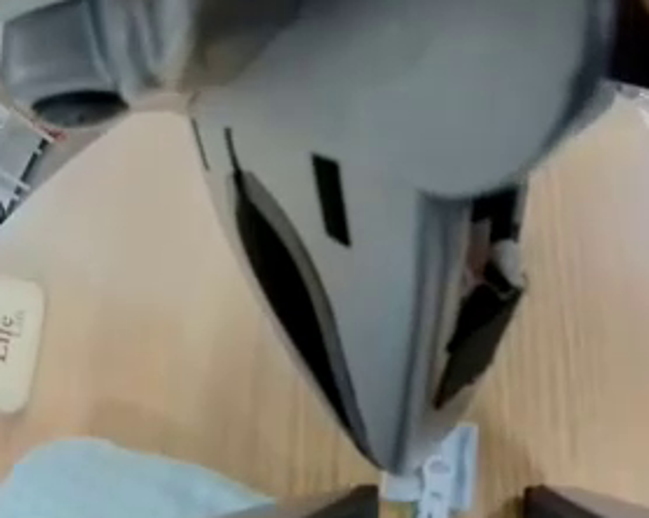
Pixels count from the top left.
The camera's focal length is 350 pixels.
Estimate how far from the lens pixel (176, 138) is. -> 315 mm
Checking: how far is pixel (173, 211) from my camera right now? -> 264 mm
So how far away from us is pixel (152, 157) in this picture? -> 318 mm
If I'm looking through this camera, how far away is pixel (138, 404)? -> 206 mm
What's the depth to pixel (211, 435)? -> 175 mm
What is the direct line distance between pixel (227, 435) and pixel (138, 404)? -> 73 mm
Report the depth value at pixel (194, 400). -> 189 mm
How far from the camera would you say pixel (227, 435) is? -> 171 mm
